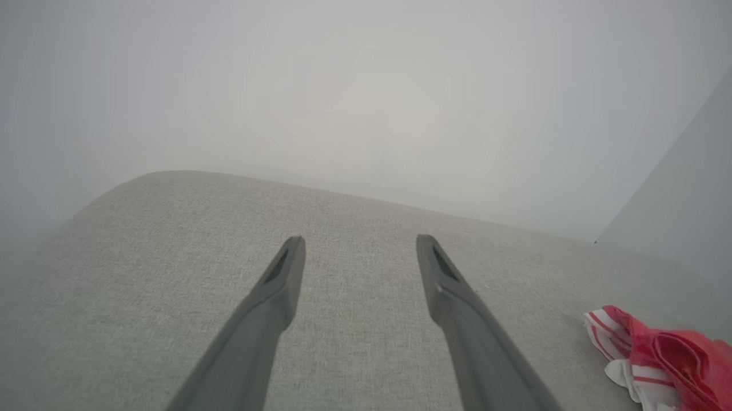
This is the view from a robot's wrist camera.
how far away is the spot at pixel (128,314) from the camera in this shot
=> 20.0 centimeters
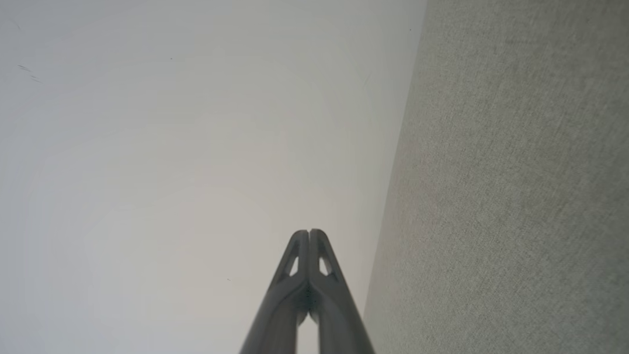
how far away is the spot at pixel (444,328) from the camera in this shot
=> 23.5 centimeters
